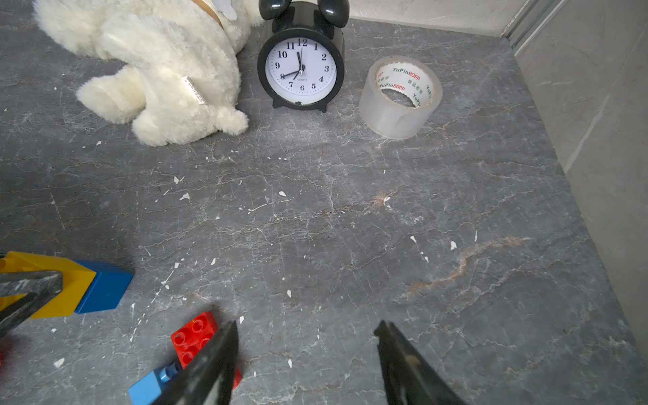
I want to know how far the yellow lego brick located at (61,308) is from the camera. Round it.
approximately 16 centimetres
How far should the hand move laterally to line up with the yellow lego brick located at (61,308)? Round it.
18 centimetres left
